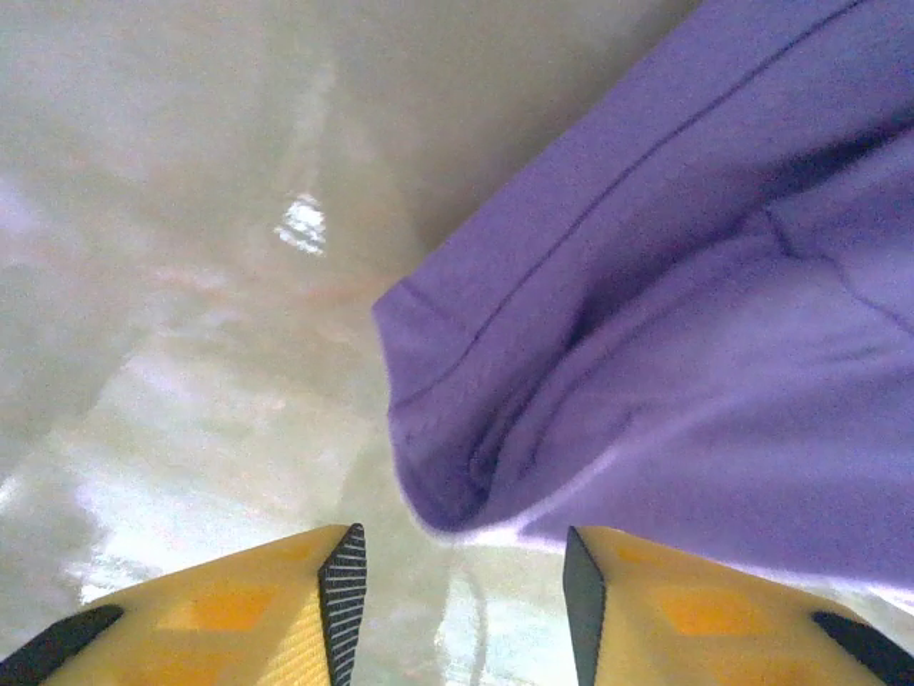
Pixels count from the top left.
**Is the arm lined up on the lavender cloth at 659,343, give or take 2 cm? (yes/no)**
No

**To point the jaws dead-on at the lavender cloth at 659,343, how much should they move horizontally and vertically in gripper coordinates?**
Right: 0.034 m, up: 0.024 m

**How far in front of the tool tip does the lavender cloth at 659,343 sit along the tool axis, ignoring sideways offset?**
About 0.018 m

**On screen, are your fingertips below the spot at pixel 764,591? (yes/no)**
No

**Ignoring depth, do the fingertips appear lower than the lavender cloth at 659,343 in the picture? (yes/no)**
Yes

